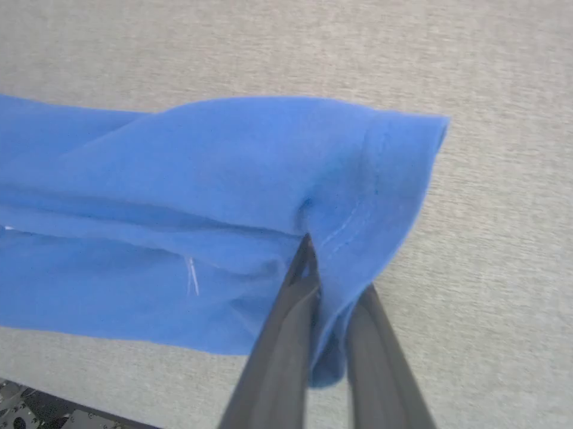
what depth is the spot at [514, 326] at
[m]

0.142

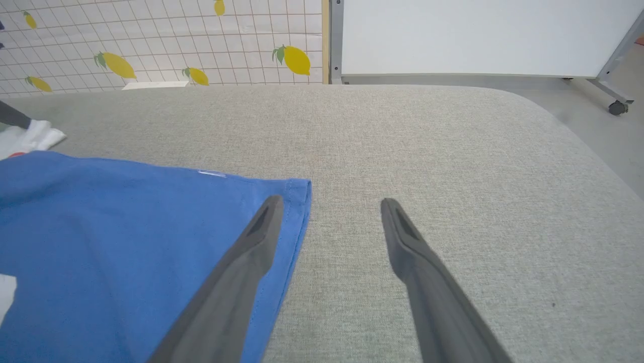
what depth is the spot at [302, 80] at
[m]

0.749

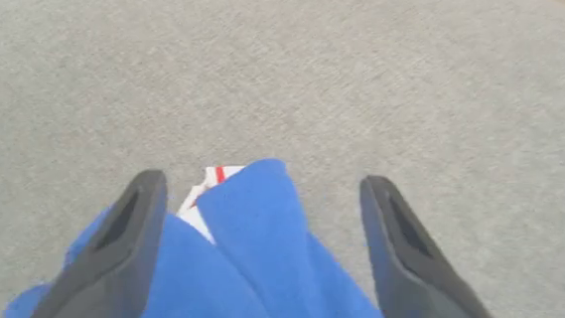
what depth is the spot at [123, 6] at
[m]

0.322

